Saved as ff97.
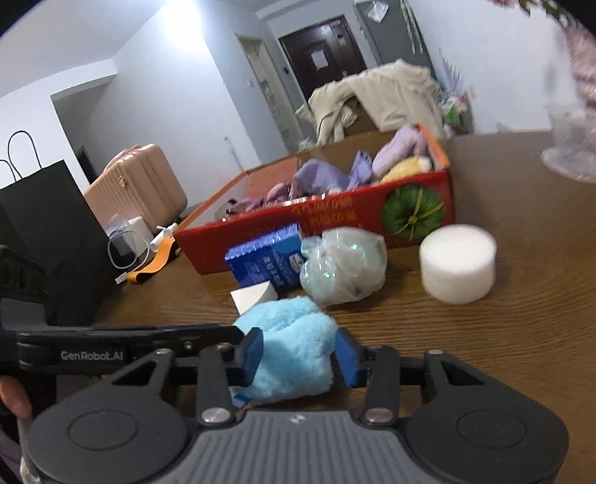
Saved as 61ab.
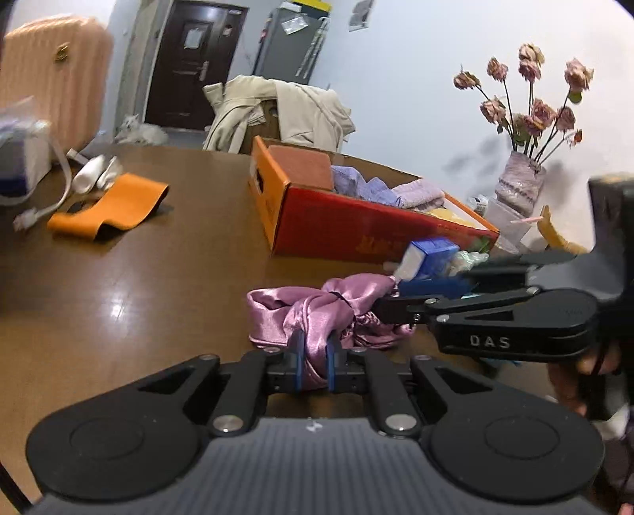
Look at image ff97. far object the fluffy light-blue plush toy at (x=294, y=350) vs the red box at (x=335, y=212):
red box
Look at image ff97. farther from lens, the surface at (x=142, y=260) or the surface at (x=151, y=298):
surface at (x=142, y=260)
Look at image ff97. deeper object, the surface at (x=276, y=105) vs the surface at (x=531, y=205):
surface at (x=276, y=105)
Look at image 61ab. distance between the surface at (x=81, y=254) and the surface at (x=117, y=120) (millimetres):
3688
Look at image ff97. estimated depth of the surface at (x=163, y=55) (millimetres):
2090
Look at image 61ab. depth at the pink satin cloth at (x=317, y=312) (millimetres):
163
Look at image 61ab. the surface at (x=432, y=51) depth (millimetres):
1091
